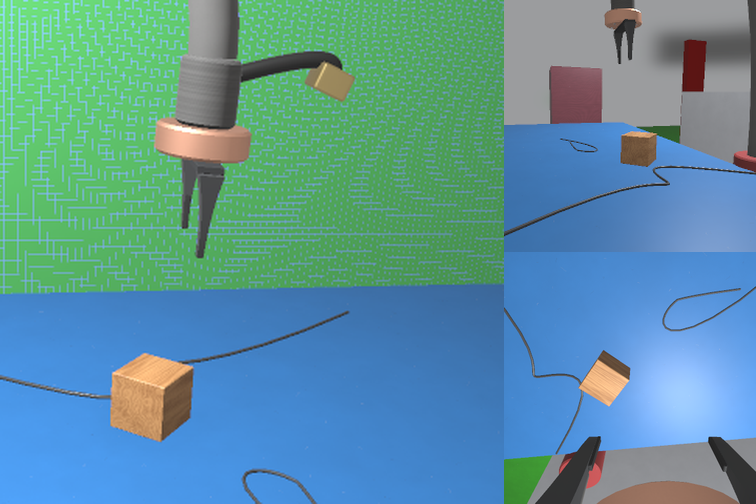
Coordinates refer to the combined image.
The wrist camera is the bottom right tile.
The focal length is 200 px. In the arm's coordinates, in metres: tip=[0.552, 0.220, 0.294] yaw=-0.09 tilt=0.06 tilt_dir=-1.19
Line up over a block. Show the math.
Block: pixel (606, 378)
Where the gripper would land: (644, 361)
Error right in the image ~ -0.059 m
Error up in the image ~ -0.009 m
Image right, in the arm's axes = (cos(yaw), sin(yaw)) = (cos(-0.09), sin(-0.09)) = (0.996, -0.090)
Image up, in the arm's axes = (-sin(yaw), cos(yaw)) = (0.090, 0.996)
Move = error right * image right + error up * image up = -0.059 * (0.996, -0.090) + (-0.009) * (0.090, 0.996) = (-0.060, -0.004) m
Target = tip + move = (0.552, 0.220) + (-0.060, -0.004) = (0.492, 0.216) m
Length of the move = sqrt((-0.060)**2 + (-0.004)**2) = 0.060 m
Lined up before moving (within 0.02 m)? 0.060 >= 0.02, so no
